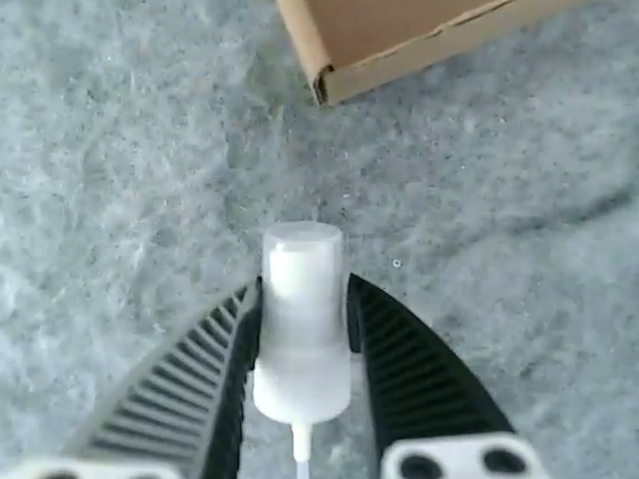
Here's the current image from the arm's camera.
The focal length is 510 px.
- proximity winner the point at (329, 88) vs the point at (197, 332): point at (197, 332)
